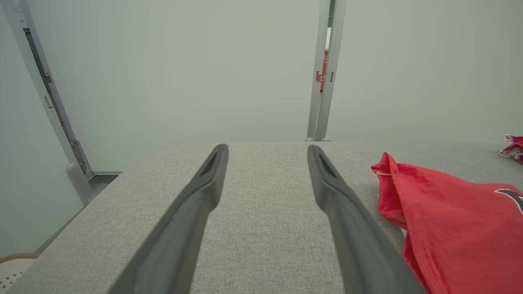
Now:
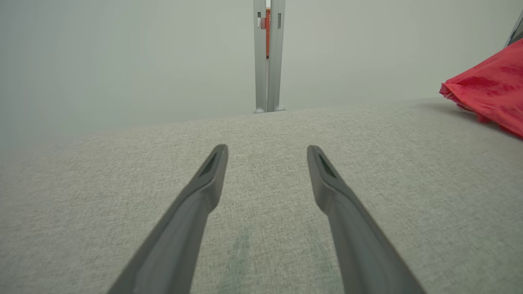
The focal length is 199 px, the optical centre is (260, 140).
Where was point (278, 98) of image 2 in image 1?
[325, 130]
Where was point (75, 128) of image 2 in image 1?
[182, 137]
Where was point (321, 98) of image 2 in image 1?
[362, 134]
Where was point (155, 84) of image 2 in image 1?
[239, 114]
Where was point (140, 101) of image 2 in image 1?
[227, 124]
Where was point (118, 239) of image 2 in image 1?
[255, 187]
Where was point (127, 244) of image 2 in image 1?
[259, 189]
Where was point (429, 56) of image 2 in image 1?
[465, 106]
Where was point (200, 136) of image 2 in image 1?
[280, 151]
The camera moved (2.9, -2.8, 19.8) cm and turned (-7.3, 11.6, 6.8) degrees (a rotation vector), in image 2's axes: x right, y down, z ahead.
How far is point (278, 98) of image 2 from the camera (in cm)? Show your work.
Same point in image 1: (325, 130)
Lens distortion: small
With the camera's turn undone = (325, 130) rotated by (7.3, -11.6, -6.8) degrees = (280, 100)
Disparity in x = 280 − 278 = 2 px, too small to triangulate
Depth ≈ 63.6 cm
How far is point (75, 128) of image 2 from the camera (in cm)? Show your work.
Same point in image 1: (182, 137)
Lens distortion: too large to triangulate
Depth ≈ 53.6 cm
